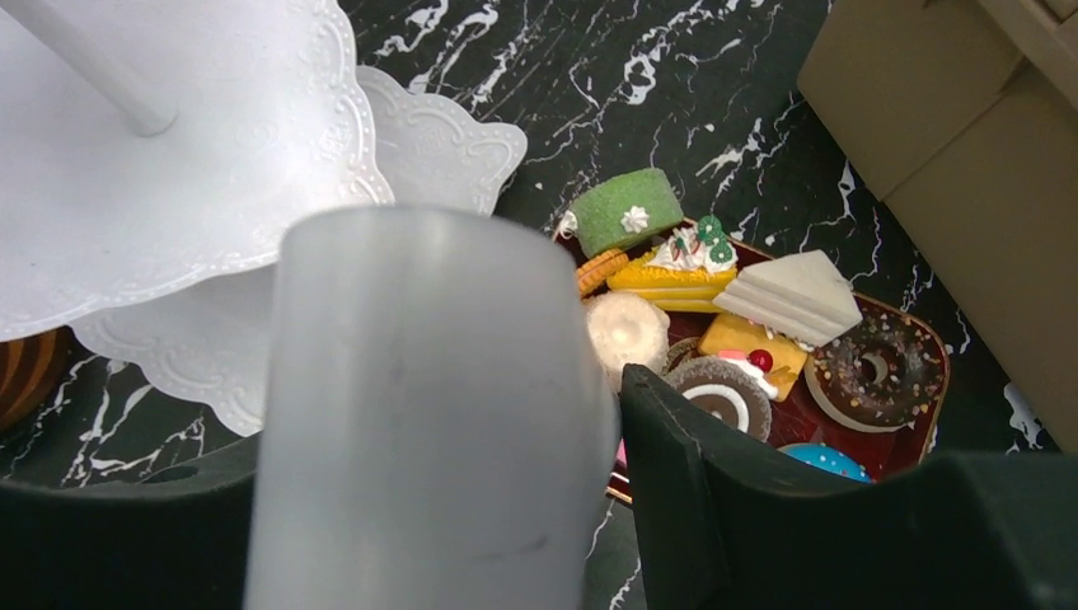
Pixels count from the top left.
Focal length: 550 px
Can the hand, opened 20 centimeters, get around the chocolate donut at (877, 371)?
[A] No [B] Yes
Answer: B
